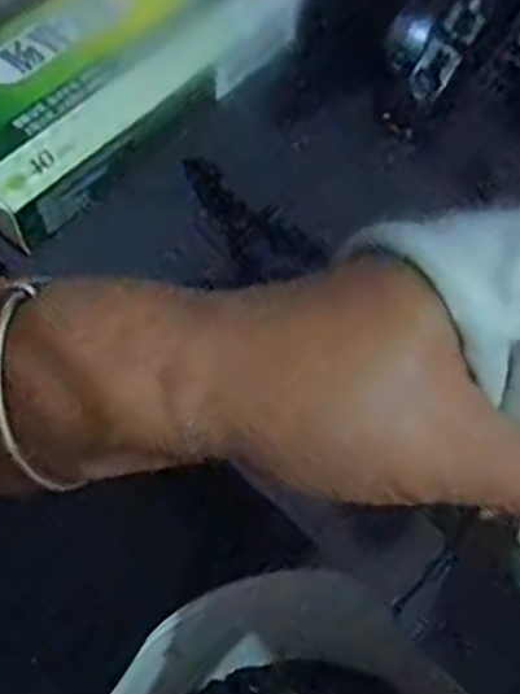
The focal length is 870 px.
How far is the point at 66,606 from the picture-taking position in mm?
463

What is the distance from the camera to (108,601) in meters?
0.474

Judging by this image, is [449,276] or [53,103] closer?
[449,276]

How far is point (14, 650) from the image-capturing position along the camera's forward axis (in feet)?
1.452

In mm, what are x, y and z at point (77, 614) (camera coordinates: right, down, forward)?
(-100, 145, 464)

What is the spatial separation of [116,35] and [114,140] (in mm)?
51

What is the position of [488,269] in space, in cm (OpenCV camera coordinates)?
(5.2, -1.7, 20.3)

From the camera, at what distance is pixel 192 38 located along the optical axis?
372 mm

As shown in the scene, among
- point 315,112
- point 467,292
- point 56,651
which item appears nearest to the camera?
point 467,292

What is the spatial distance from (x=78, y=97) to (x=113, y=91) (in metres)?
0.014

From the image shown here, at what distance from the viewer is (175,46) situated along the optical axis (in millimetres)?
372

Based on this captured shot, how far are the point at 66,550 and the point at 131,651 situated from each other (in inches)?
2.67

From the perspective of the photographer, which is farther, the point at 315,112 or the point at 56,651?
the point at 56,651

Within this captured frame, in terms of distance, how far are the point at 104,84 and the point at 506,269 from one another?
0.725 feet

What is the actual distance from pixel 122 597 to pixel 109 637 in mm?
23

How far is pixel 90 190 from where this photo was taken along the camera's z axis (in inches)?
14.28

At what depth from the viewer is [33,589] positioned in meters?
0.457

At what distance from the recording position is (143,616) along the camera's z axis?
0.479 meters

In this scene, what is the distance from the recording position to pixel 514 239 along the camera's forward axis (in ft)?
0.666

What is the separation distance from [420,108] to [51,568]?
0.297m

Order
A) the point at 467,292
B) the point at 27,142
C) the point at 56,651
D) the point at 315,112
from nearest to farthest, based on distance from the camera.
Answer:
the point at 467,292
the point at 27,142
the point at 315,112
the point at 56,651

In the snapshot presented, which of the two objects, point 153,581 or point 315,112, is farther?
point 153,581

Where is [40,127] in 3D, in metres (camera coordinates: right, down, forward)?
(-0.087, -0.086, 0.356)
